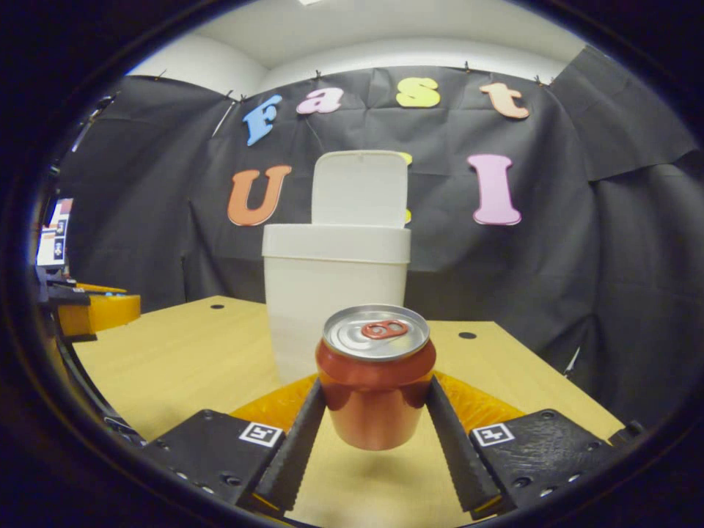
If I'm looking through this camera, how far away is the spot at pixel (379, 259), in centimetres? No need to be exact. 27
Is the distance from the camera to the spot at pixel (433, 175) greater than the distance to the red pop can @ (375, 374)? yes
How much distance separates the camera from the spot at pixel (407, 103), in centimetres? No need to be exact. 74
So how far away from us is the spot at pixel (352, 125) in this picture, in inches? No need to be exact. 32
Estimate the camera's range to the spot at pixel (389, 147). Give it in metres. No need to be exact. 0.77
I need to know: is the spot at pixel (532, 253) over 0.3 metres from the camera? yes
